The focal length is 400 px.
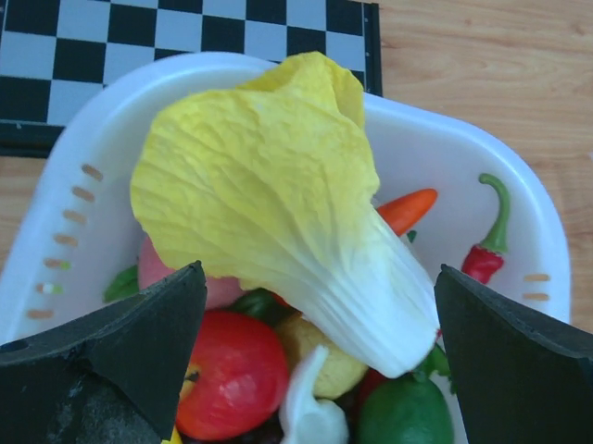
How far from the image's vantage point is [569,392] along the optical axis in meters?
0.066

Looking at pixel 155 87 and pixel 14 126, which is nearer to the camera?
pixel 155 87

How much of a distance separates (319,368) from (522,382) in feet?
0.589

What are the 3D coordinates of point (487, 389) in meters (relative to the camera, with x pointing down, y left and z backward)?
(0.043, -0.049, -0.098)

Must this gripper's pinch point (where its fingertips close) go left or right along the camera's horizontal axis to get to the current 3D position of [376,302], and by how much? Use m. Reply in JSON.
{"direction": "right", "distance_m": 0.035}

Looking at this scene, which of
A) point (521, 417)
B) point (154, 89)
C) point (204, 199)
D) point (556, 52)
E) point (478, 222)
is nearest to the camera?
point (521, 417)

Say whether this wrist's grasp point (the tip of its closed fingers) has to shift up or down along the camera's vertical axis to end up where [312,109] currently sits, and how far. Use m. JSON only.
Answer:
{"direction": "up", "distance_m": 0.069}

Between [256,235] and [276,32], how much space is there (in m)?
0.232

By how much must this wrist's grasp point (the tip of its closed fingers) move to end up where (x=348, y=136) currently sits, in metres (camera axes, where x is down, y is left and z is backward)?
(-0.059, -0.016, -0.038)

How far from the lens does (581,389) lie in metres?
0.063

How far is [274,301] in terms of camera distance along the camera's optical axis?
0.945ft

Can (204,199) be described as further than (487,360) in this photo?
Yes

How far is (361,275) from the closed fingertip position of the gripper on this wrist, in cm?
6.7

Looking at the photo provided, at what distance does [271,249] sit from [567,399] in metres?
0.145

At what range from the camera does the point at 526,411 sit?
0.080m

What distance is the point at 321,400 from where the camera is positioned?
27.2 cm

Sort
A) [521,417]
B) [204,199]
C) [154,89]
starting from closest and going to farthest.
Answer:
[521,417] → [204,199] → [154,89]

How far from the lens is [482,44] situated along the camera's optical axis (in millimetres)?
430

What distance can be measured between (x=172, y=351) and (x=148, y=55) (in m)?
0.284

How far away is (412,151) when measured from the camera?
250 mm

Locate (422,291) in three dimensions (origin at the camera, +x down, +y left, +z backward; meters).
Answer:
(0.041, -0.073, -0.229)

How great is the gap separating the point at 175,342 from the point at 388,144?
0.181 m

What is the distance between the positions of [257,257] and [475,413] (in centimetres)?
12.1

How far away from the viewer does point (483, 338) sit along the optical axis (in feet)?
0.334

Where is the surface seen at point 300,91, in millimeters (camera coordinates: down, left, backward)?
(-58, -2, -178)

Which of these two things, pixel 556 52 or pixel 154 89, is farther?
pixel 556 52

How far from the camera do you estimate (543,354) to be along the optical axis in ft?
0.242
